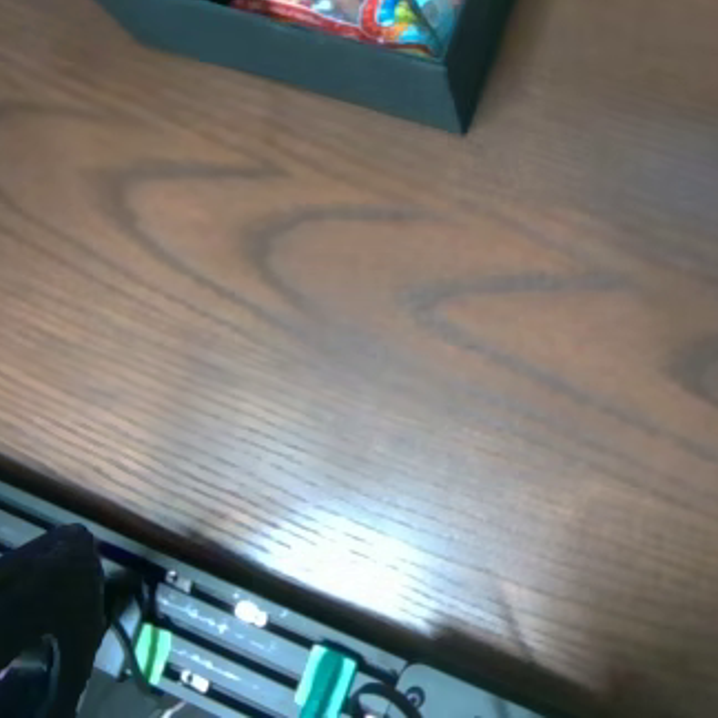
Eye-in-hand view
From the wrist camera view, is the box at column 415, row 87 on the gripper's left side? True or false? true
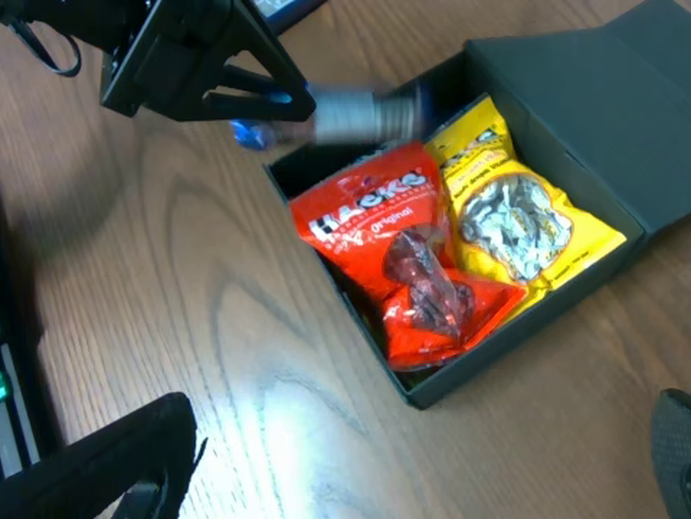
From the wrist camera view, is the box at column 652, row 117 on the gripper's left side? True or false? false
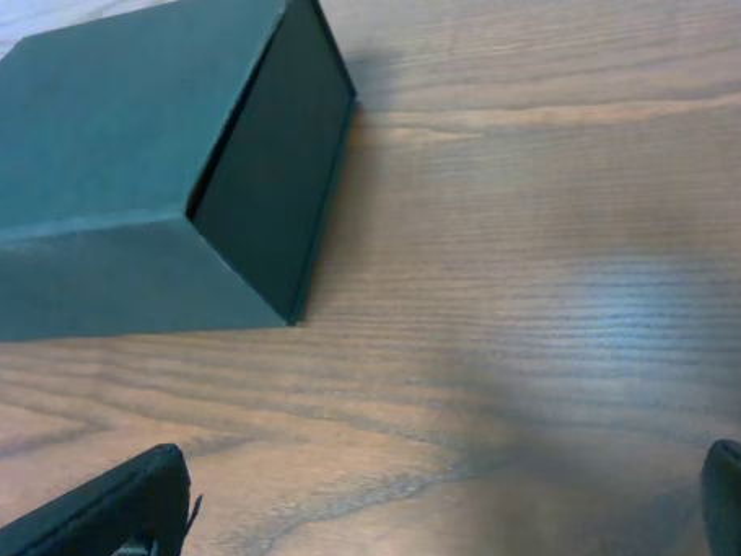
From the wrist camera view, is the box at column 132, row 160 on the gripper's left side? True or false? true
